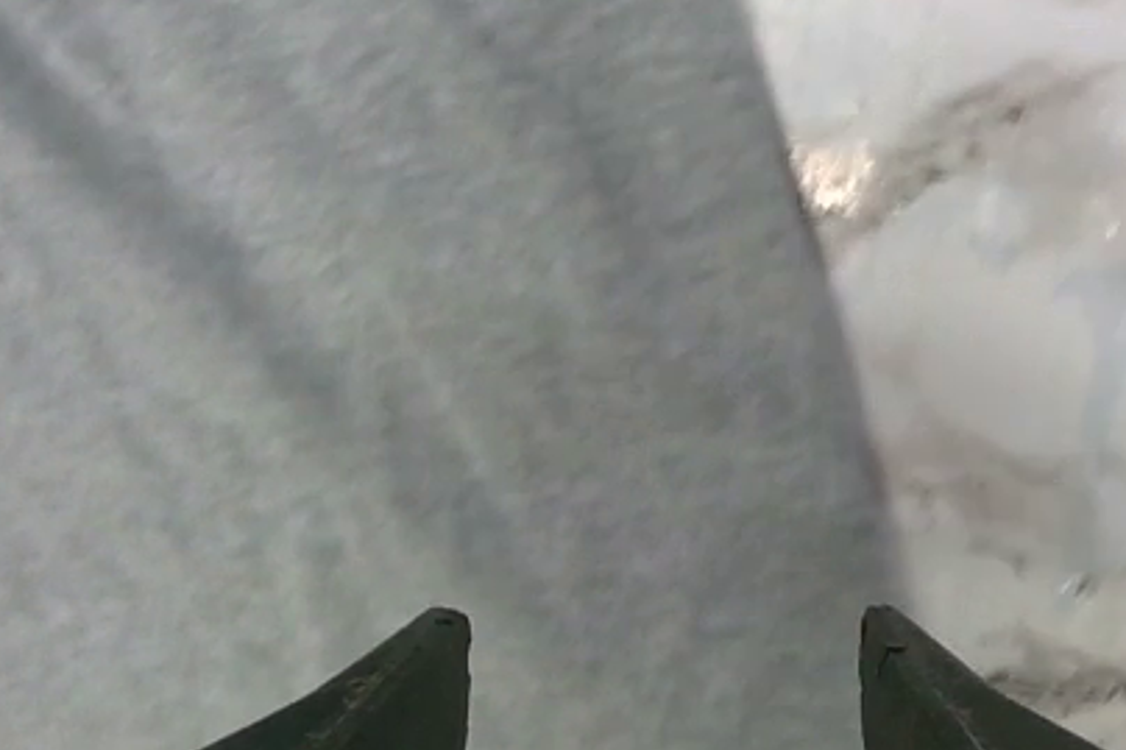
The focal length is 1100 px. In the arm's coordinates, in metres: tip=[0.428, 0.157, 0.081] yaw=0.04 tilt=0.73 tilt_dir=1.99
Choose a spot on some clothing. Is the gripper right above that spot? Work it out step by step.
Clothing: pixel (310, 246)
Spot straight below the gripper: (768, 537)
Gap right in the picture ~ -0.095 m
Gap up in the picture ~ 0.054 m
Picture right, in the arm's axes = (cos(yaw), sin(yaw)) = (cos(0.04), sin(0.04)) = (0.999, 0.040)
Picture up, in the arm's axes = (-sin(yaw), cos(yaw)) = (-0.040, 0.999)
Move = gap right * picture right + gap up * picture up = -0.095 * (0.999, 0.040) + 0.054 * (-0.040, 0.999) = (-0.097, 0.050) m
New position = tip + move = (0.428, 0.157) + (-0.097, 0.050) = (0.331, 0.207) m
Distance to move = sqrt((-0.097)**2 + 0.050**2) = 0.109 m
Lined up (within 0.02 m)? 0.109 >= 0.02, so no
